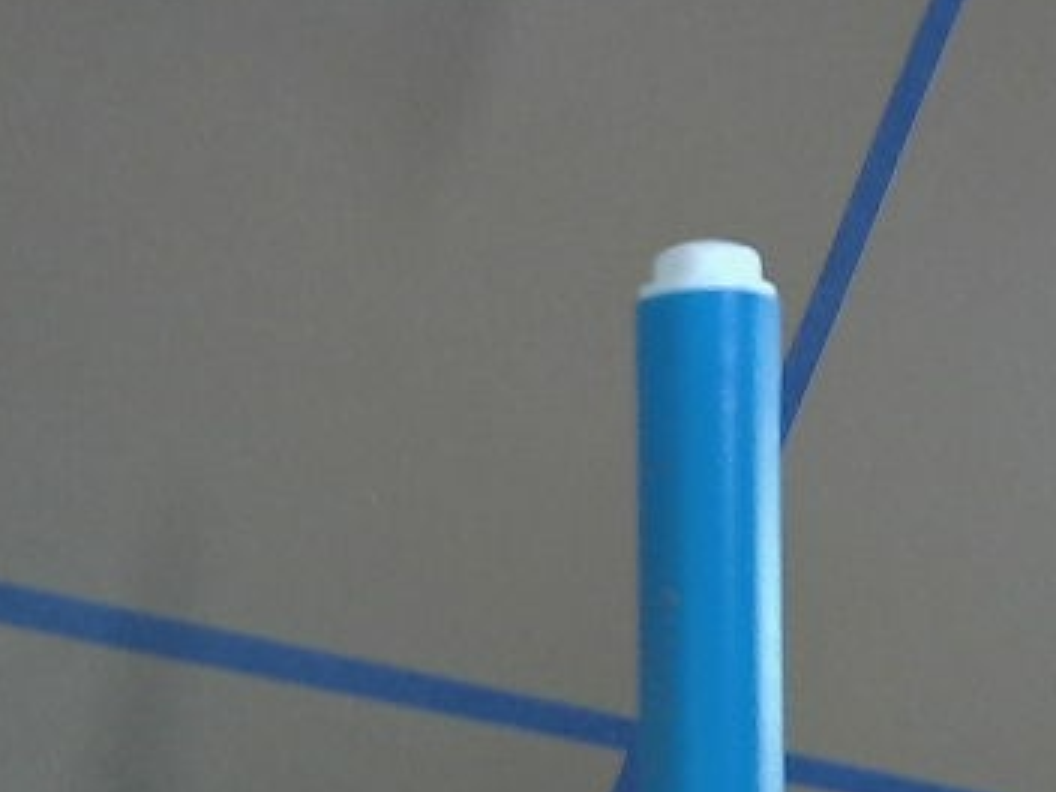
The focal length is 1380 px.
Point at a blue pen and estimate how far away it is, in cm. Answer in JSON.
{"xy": [703, 316], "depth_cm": 13.0}
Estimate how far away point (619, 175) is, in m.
0.352
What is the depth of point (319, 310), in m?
0.331
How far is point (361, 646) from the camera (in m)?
0.355
